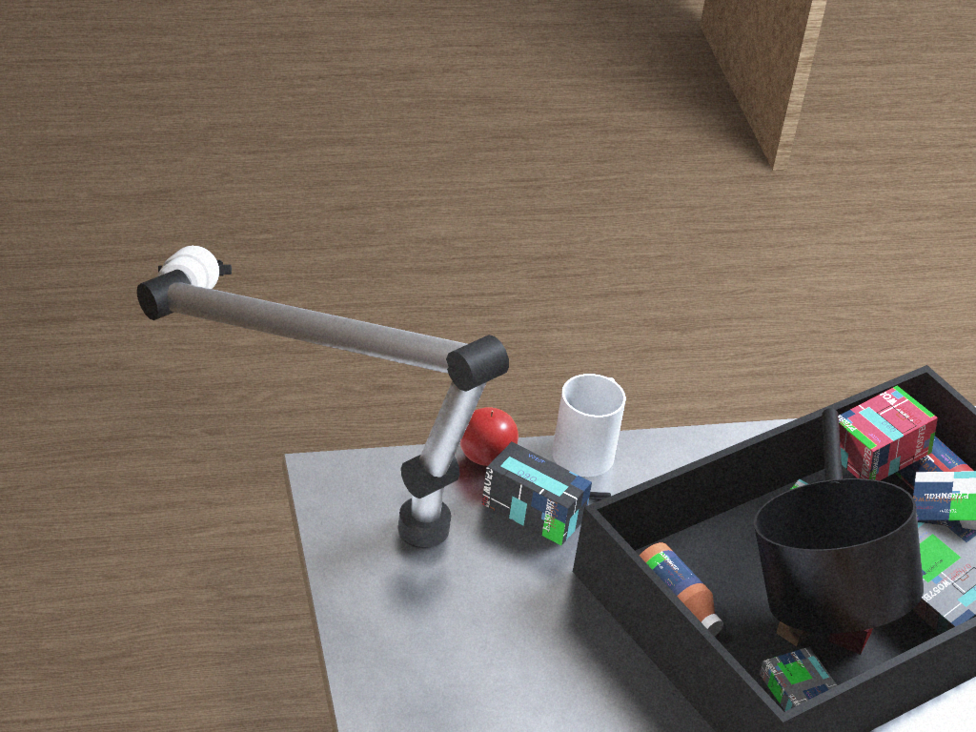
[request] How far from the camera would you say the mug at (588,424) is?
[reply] 2.88 metres
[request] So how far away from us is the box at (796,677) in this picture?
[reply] 2.67 metres
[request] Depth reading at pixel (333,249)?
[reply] 4.30 metres
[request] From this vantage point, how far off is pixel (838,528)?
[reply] 2.76 metres
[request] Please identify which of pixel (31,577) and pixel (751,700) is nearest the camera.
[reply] Pixel (751,700)
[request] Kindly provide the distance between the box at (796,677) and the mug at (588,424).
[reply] 0.45 metres
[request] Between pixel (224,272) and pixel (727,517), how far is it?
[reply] 0.78 metres
